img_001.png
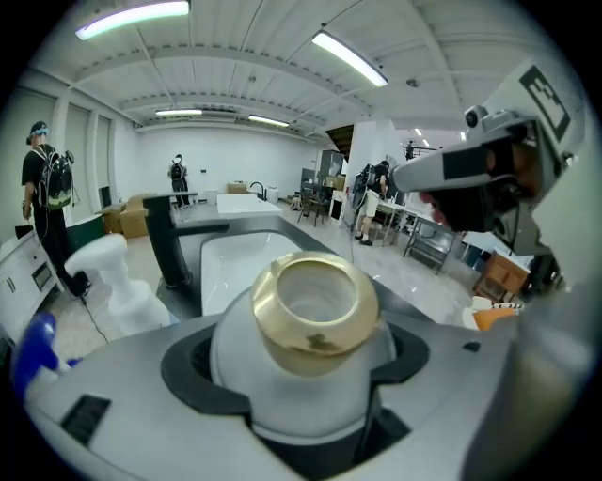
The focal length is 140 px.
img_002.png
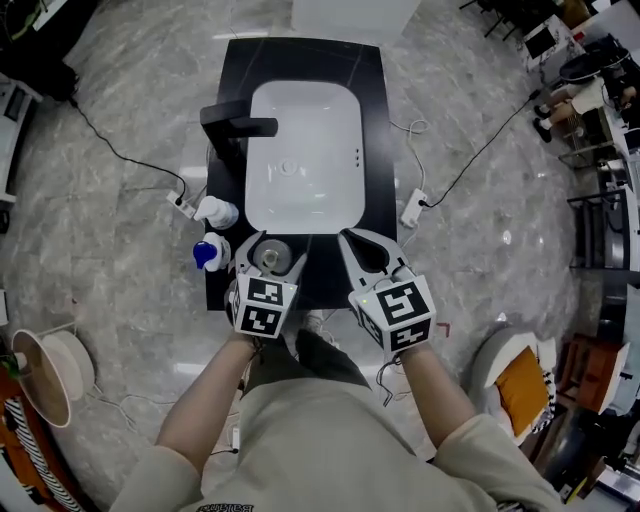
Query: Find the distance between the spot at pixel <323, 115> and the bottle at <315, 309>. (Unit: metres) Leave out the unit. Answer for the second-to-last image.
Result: 5.01
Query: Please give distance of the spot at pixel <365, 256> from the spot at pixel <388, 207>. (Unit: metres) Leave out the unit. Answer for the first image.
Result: 1.15
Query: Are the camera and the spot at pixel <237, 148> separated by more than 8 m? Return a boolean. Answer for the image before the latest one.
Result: false
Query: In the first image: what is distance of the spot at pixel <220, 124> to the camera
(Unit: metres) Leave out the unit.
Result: 3.40
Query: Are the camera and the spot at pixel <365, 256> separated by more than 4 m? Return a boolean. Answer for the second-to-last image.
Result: false
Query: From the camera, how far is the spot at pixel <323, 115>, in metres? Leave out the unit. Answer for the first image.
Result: 3.35
